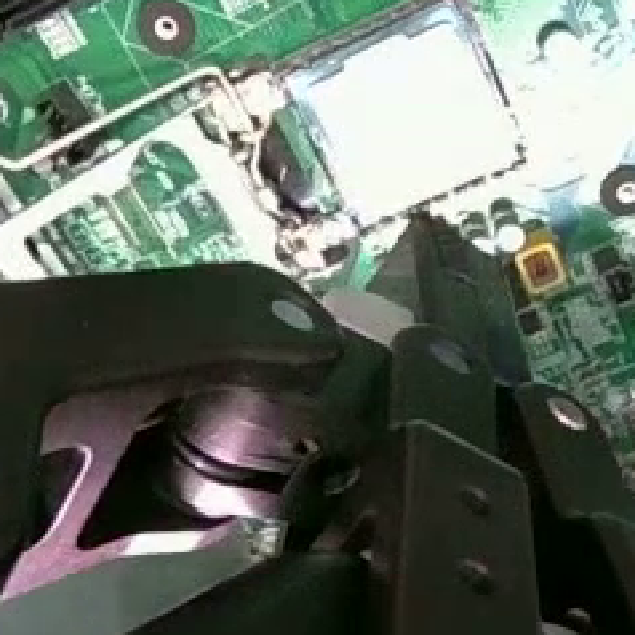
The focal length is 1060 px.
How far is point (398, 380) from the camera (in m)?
0.121
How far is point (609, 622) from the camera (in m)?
0.095
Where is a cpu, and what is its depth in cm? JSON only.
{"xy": [406, 118], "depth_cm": 22.2}
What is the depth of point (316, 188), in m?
0.234
